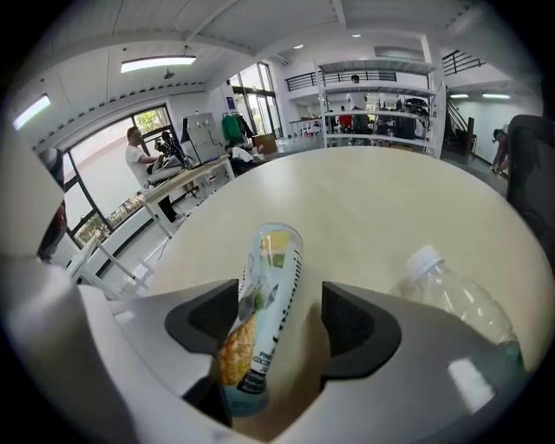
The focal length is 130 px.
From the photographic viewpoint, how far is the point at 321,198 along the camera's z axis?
244 mm

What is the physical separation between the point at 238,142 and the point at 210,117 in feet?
4.199

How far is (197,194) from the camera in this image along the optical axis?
108.91 inches

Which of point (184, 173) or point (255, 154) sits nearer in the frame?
point (184, 173)

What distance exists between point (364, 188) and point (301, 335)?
0.888ft

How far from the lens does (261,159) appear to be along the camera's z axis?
10.546ft

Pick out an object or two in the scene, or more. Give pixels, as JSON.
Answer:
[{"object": "drink can", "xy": [264, 298]}]

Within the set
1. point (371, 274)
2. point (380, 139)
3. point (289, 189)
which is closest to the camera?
point (371, 274)

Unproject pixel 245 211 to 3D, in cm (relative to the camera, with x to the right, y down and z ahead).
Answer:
(-7.4, -1.4, 26.4)

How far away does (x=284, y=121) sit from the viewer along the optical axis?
611.2 cm

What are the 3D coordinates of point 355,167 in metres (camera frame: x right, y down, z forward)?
(0.215, -0.146, 0.337)

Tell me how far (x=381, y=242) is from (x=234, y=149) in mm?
3353

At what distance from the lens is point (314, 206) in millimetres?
227

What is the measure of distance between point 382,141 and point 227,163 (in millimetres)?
2288

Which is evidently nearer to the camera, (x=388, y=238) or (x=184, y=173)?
(x=388, y=238)

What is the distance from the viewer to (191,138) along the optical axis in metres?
2.447

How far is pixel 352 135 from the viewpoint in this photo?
5.691 ft

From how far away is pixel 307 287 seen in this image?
123mm
